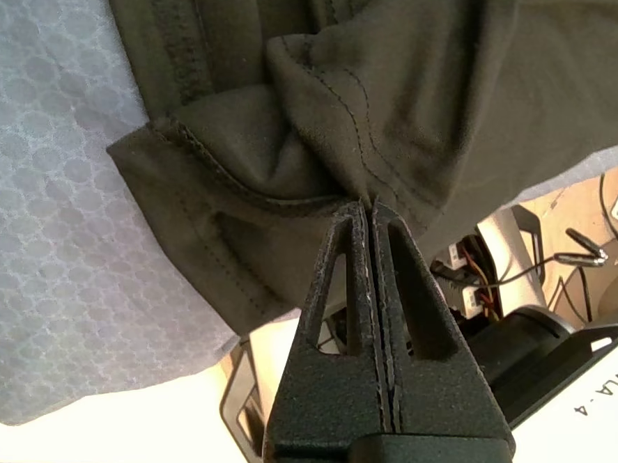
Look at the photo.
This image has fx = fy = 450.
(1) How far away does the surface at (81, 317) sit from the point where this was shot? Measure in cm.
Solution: around 15.0 centimeters
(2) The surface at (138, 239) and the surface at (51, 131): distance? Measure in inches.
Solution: around 1.4 inches
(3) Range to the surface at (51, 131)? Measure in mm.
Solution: around 118 millimeters
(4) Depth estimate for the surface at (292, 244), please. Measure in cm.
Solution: around 14.4 centimeters
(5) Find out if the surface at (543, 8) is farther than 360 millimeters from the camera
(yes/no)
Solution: no
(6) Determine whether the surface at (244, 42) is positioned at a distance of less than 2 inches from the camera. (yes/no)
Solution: no
